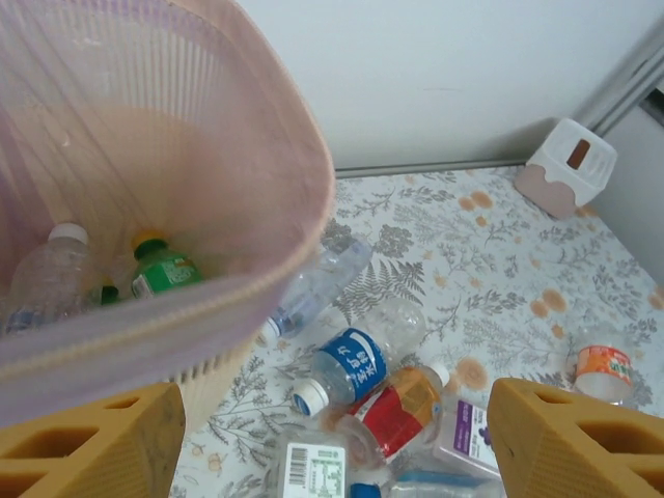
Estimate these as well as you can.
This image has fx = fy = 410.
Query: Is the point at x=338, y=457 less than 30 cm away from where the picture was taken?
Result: No
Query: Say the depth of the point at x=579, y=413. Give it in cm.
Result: Around 7.2 cm
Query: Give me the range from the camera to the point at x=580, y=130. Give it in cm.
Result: Around 78.2 cm
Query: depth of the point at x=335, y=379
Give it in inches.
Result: Around 15.5 in
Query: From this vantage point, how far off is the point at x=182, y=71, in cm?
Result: Around 29.5 cm
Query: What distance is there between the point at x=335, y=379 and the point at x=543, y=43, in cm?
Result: Around 60.4 cm
